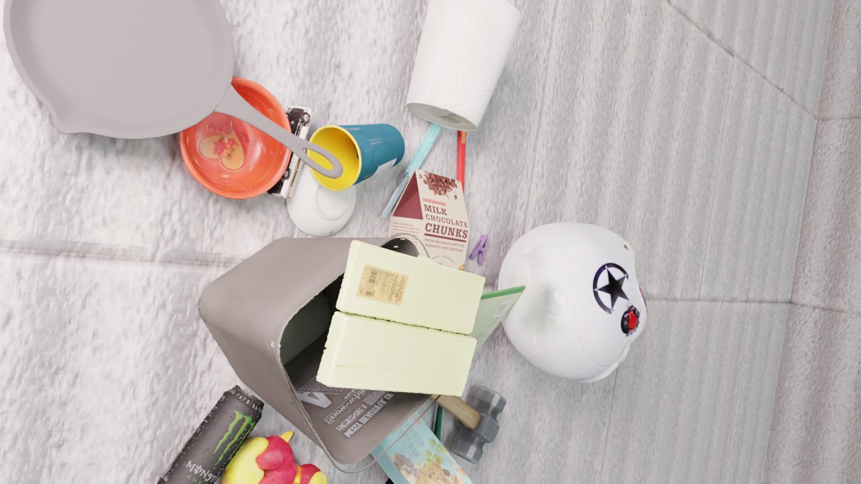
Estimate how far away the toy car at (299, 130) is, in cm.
73.9
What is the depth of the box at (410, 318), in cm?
61.0
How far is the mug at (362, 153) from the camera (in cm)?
77.5
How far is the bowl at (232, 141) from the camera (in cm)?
67.8
